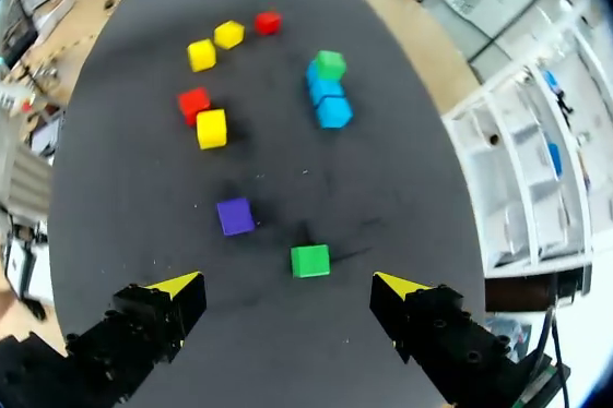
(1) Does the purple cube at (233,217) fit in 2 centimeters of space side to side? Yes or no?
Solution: no
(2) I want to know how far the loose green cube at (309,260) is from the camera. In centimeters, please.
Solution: around 21.7 centimeters
